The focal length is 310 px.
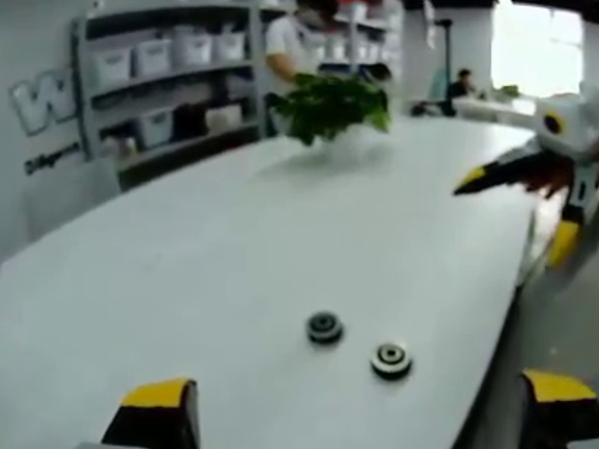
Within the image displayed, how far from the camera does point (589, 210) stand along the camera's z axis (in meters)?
0.209

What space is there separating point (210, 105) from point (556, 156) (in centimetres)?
272.5

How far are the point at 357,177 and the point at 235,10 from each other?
222.8 centimetres

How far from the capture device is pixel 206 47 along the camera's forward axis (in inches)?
77.82

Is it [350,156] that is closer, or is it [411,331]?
[411,331]

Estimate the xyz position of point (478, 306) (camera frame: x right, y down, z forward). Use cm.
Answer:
(23.5, 11.0, 35.1)

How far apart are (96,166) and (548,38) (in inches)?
222.67

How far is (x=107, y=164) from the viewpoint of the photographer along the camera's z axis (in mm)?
1076

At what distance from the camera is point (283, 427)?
0.254 m

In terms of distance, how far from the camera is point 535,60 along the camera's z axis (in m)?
3.296

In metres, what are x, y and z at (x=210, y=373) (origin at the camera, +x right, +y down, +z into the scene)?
(-0.110, 0.171, 0.324)

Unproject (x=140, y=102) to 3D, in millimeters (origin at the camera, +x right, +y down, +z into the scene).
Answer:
(-1374, -1014, 2232)

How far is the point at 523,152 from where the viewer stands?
10.88 inches

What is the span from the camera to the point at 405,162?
93.0 cm

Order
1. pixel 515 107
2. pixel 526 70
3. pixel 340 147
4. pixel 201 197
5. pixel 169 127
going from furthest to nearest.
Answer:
1. pixel 526 70
2. pixel 515 107
3. pixel 169 127
4. pixel 340 147
5. pixel 201 197

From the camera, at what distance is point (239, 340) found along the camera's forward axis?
0.367 meters

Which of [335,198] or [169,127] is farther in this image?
[169,127]

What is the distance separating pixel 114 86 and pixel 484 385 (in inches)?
90.67

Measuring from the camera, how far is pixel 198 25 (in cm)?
228.3

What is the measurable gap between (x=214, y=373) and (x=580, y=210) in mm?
435

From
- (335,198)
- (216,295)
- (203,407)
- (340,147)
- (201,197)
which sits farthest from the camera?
(340,147)

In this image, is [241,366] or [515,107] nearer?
[241,366]

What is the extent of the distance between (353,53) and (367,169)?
3003 mm
